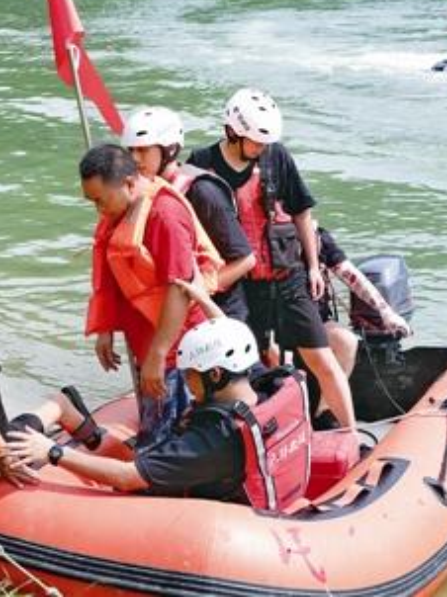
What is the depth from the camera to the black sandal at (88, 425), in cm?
502.3
